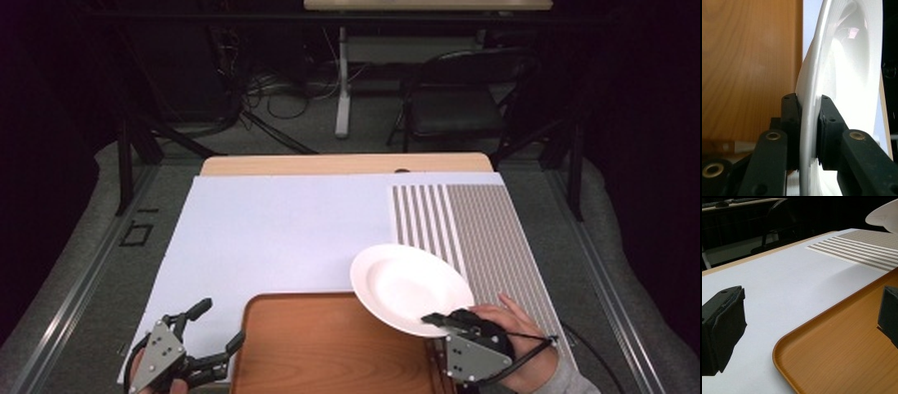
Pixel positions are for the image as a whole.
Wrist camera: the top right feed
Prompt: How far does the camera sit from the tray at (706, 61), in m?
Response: about 0.187 m

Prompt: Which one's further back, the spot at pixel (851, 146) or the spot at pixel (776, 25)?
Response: the spot at pixel (776, 25)

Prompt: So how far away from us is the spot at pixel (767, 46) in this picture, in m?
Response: about 0.254 m

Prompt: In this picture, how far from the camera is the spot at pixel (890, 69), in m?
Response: about 1.732 m

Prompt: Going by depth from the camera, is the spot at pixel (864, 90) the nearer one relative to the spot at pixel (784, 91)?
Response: yes

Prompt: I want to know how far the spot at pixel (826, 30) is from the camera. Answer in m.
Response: about 0.077 m

